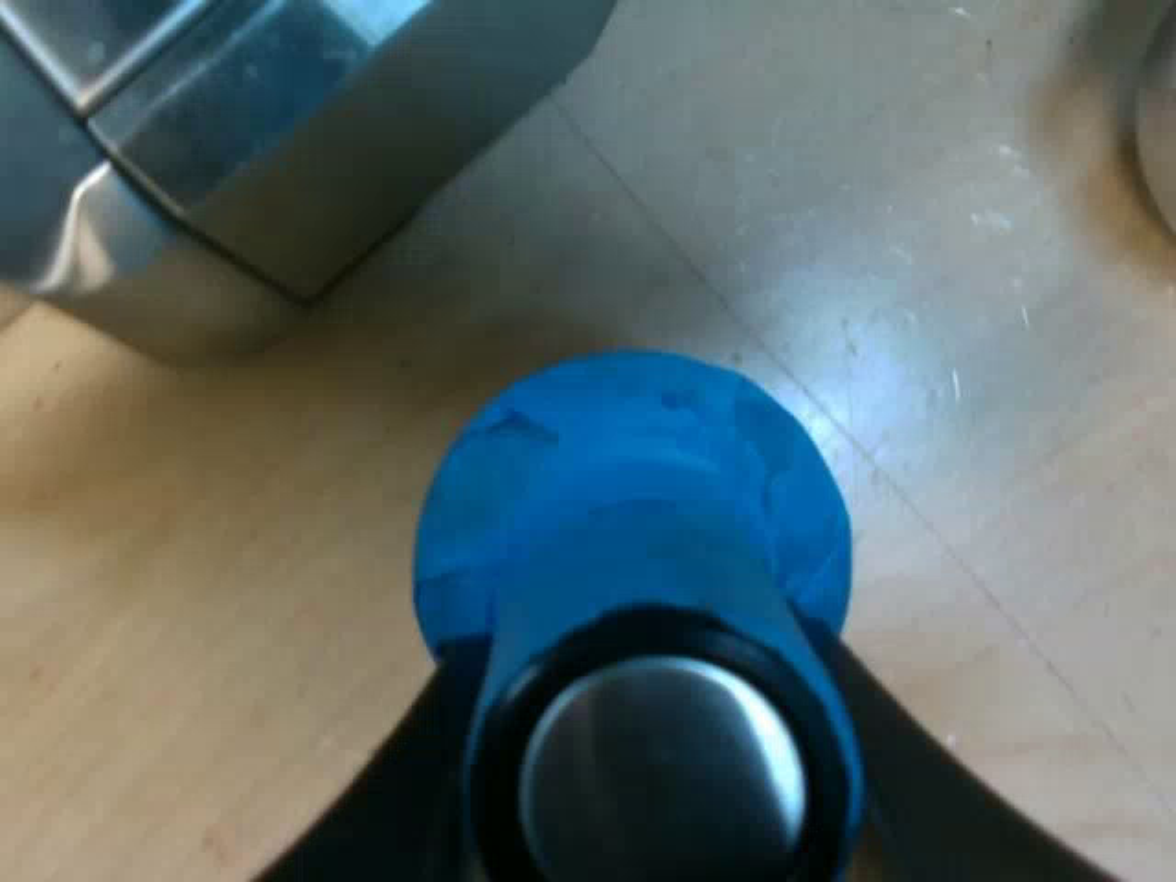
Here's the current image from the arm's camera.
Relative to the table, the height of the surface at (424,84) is 4cm.
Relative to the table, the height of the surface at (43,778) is 0cm.
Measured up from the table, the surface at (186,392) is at 0cm.
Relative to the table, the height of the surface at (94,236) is 5cm.
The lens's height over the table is 19cm.
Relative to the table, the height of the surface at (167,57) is 6cm.
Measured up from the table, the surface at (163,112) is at 6cm.
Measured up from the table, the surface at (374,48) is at 5cm.
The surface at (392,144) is 4cm above the table.
